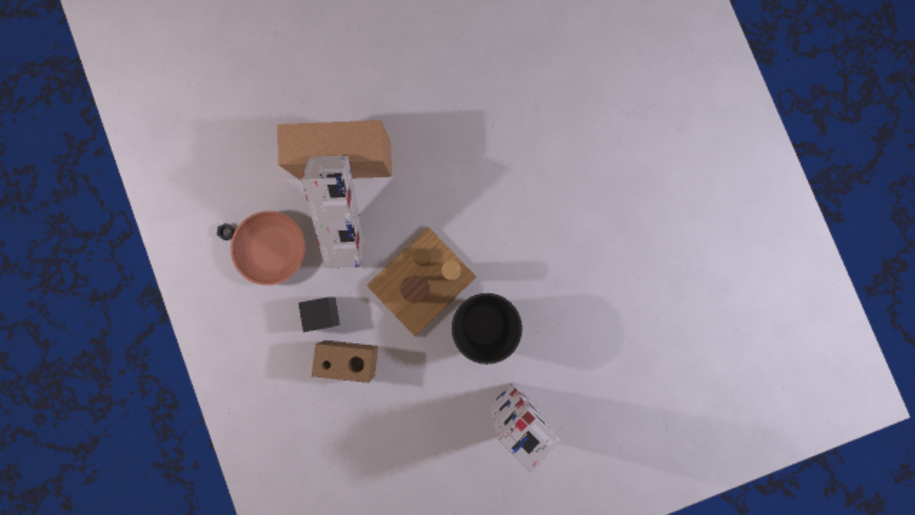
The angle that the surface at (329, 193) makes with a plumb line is 45 degrees.
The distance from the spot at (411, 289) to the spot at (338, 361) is 123 mm.
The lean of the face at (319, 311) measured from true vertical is 90 degrees.
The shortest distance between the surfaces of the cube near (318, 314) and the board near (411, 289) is 44 mm.
